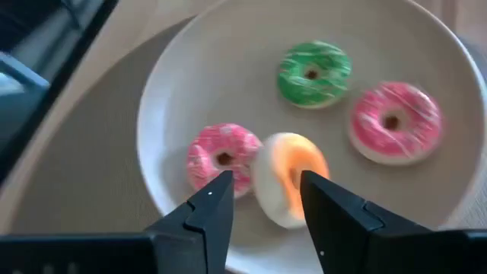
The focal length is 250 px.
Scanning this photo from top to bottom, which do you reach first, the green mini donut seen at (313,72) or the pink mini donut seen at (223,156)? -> the green mini donut
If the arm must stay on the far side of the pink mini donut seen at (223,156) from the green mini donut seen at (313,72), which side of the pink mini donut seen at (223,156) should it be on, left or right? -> left
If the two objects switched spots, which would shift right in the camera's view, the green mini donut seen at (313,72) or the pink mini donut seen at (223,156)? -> the pink mini donut
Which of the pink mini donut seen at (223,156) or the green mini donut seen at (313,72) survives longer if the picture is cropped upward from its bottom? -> the green mini donut
